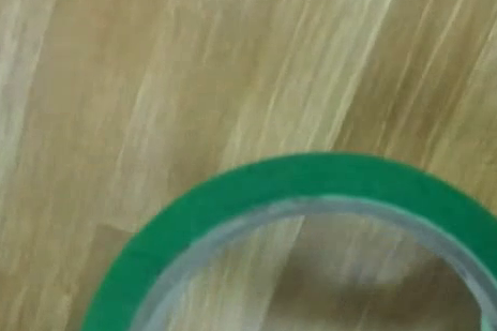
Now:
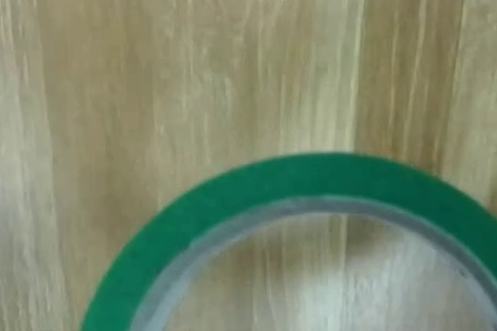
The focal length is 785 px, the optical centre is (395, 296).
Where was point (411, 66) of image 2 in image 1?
[435, 41]
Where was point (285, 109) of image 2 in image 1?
[298, 37]
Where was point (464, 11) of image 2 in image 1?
out of view
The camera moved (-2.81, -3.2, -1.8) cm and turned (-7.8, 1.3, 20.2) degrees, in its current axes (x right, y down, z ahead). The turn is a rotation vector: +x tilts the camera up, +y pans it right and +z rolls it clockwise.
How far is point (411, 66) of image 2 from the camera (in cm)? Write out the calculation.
In image 1: (435, 41)
Lens distortion: small
Corrected for the turn = (435, 41) rotated by (7.8, -1.3, -20.2) degrees = (304, -76)
Disparity in y = -76 − 66 = -142 px
Pixels from centre = -76 − 296 = -372 px
Depth = (focal length × move down − pixels from centre × move ahead) ÷ disparity = (785 × (-3.2) − (-372) × (-1.8)) ÷ (-142) = (-2512 − 669.6) ÷ (-142) = -3181.6 ÷ (-142) = 22.4 cm
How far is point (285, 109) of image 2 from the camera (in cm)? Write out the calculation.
In image 1: (298, 37)
Lens distortion: small
Corrected for the turn = (298, 37) rotated by (7.8, -1.3, -20.2) degrees = (167, -30)
Disparity in y = -30 − 109 = -139 px
Pixels from centre = -30 − 296 = -326 px
Depth = (focal length × move down − pixels from centre × move ahead) ÷ disparity = (785 × (-3.2) − (-326) × (-1.8)) ÷ (-139) = (-2512 − 586.8) ÷ (-139) = -3098.8 ÷ (-139) = 22.3 cm
